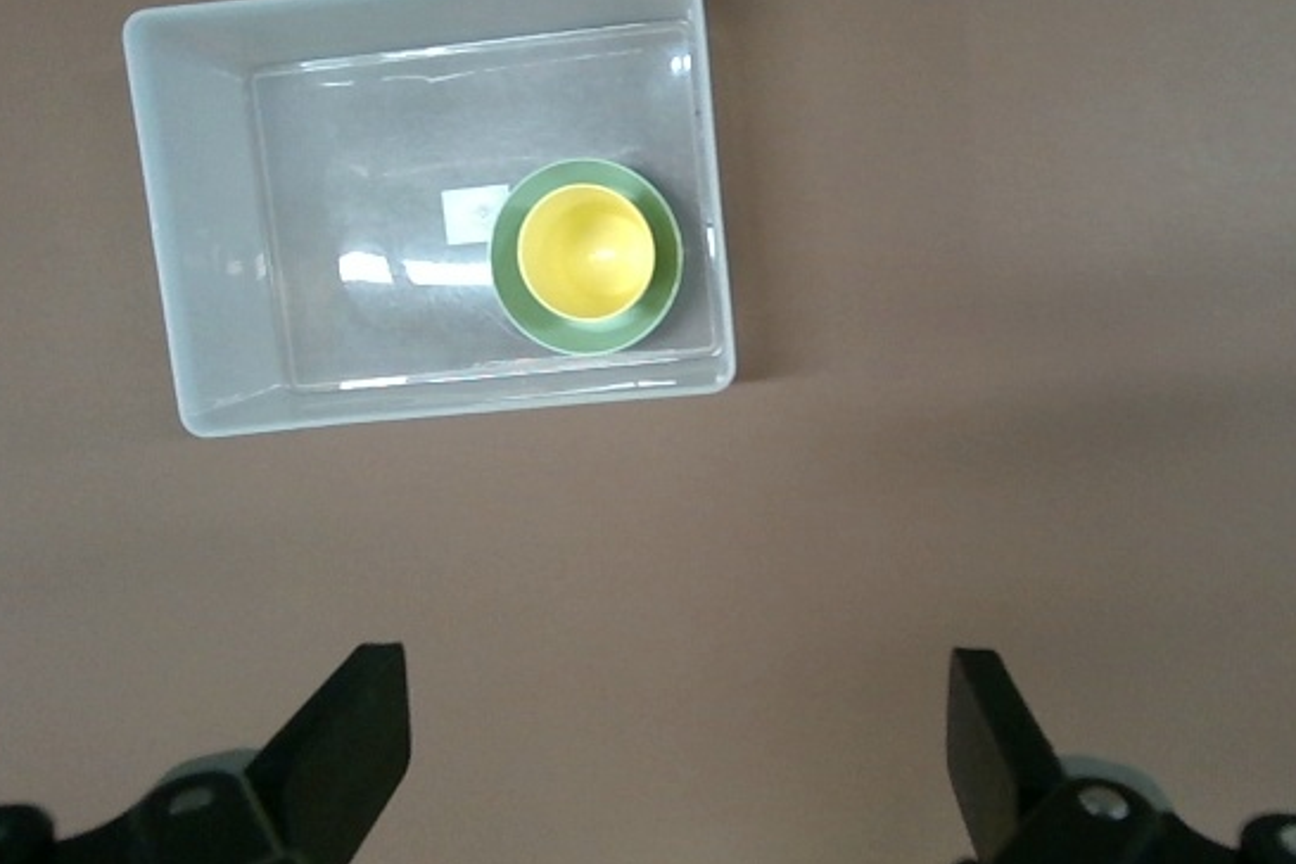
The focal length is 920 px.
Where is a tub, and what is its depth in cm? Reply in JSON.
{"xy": [195, 231], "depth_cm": 55.1}
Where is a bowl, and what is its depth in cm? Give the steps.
Pixel: (523, 305)
Edges: (586, 160), (586, 354)
Apparent size = 354 - 160 = 194 px
True size ≈ 12.3 cm
Depth = focal length * true size / apparent size = 920 * 12.3 / 194 = 58.3 cm
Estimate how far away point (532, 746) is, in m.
0.64
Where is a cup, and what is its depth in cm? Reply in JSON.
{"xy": [587, 252], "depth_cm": 57.3}
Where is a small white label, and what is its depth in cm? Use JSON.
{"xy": [473, 217], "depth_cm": 61.0}
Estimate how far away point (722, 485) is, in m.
0.62
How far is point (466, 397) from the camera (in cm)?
58.4
